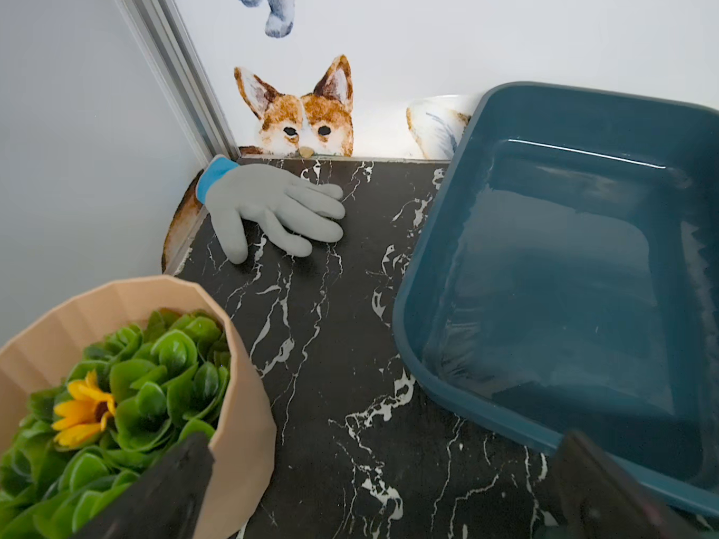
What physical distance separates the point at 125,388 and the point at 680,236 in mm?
449

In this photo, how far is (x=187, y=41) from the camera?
400 millimetres

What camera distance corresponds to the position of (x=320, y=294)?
13.39 inches

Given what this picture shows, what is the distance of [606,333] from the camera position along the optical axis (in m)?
0.28

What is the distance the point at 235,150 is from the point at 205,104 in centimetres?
6.7

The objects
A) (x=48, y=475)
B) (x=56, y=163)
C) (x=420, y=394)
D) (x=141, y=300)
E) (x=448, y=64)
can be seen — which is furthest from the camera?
(x=448, y=64)

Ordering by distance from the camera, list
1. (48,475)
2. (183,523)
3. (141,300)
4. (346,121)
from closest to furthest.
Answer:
(183,523), (48,475), (141,300), (346,121)

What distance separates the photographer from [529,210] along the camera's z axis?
36.1cm

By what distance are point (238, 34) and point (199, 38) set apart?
0.05m

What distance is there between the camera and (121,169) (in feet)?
1.19

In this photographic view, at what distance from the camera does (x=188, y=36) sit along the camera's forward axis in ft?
1.31

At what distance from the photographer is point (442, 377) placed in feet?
0.91

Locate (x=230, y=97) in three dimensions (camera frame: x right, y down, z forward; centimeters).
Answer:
(-16.2, -20.6, 45.4)

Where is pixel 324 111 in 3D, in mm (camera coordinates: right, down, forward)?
(-44, -192, 451)

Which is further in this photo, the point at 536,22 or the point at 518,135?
the point at 518,135

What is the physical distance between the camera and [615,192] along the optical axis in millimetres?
361

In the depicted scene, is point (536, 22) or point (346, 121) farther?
point (346, 121)

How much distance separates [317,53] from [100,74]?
20.8 cm

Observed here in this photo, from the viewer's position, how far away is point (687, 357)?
0.849ft

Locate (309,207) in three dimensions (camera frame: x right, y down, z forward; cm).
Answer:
(-5.2, -6.3, 37.8)

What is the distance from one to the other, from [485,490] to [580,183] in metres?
0.31

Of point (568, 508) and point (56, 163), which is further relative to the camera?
point (56, 163)

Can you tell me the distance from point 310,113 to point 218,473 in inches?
15.68
